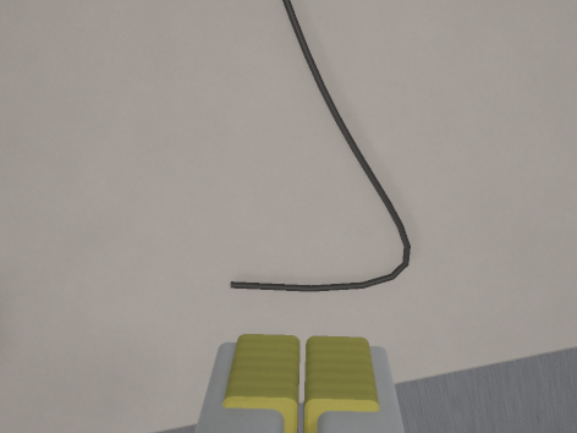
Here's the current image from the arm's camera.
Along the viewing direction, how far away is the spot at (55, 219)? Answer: Approximately 14.0 inches.
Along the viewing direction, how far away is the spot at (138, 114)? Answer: Approximately 13.5 inches.
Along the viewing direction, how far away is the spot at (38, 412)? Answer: Approximately 15.1 inches.
